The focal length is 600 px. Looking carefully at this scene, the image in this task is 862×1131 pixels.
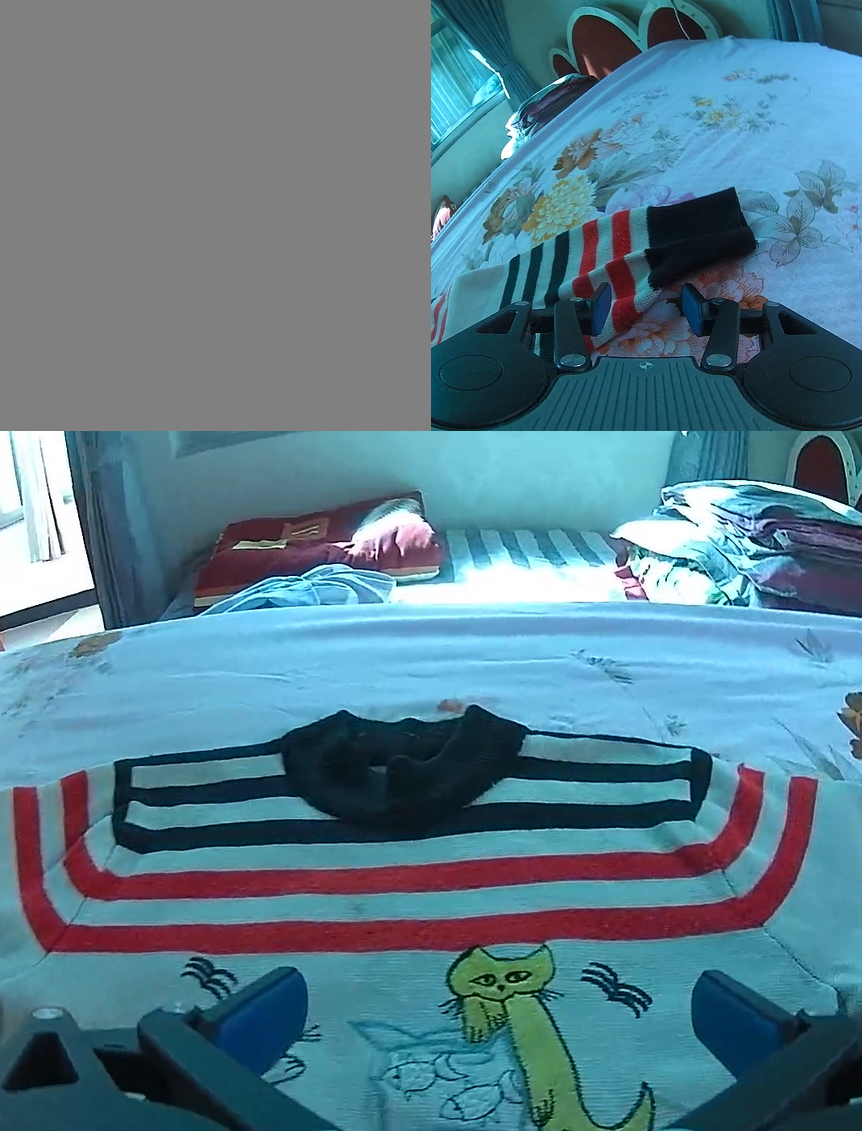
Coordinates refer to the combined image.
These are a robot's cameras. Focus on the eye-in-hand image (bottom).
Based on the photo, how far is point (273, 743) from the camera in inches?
15.80

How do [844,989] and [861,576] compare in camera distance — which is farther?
[861,576]

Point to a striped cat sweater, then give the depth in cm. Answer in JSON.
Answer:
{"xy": [437, 882], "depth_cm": 30.8}

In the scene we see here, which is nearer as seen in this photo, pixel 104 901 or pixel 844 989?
pixel 844 989

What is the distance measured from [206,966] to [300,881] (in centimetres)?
6.9

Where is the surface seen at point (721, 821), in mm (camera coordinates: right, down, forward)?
(167, 22, 317)

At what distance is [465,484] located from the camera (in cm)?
173.7

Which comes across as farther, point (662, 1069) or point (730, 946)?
point (730, 946)

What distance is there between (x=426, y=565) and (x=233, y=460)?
0.835 metres

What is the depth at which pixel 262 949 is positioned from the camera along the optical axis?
27.9 cm

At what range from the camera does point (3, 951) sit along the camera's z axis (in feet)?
0.873

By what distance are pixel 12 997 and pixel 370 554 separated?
1.324 meters

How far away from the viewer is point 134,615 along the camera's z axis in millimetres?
1752

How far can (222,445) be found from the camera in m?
1.624

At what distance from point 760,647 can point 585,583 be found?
3.146 feet

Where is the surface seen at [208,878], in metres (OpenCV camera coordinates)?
(-0.126, 0.052, 0.317)

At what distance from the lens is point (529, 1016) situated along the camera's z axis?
0.792 ft

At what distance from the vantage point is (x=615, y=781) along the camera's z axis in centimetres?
35.9
